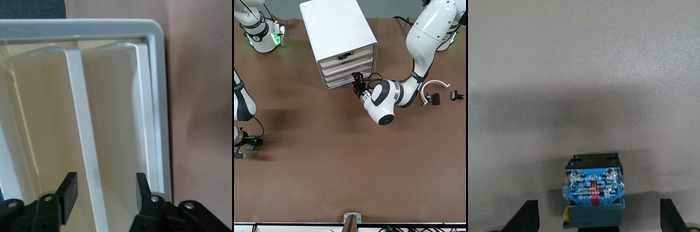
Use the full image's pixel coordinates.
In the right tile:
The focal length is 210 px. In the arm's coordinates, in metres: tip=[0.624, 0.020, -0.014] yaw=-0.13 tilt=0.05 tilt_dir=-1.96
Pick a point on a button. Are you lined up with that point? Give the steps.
Button: at (594, 194)
Where the gripper would land: (599, 203)
Offset right in the image ~ 0.001 m
Offset up in the image ~ 0.026 m
Image right, in the arm's axes = (cos(yaw), sin(yaw)) = (cos(-0.13), sin(-0.13)) = (0.992, -0.130)
Image up, in the arm's axes = (-sin(yaw), cos(yaw)) = (0.130, 0.992)
Move = offset right * image right + offset up * image up = 0.001 * (0.992, -0.130) + 0.026 * (0.130, 0.992) = (0.004, 0.026) m
New position = tip + move = (0.624, 0.020) + (0.004, 0.026) = (0.628, 0.046) m
Length of the move = sqrt(0.004**2 + 0.026**2) = 0.026 m
Lined up (within 0.02 m)? 0.026 >= 0.02, so no
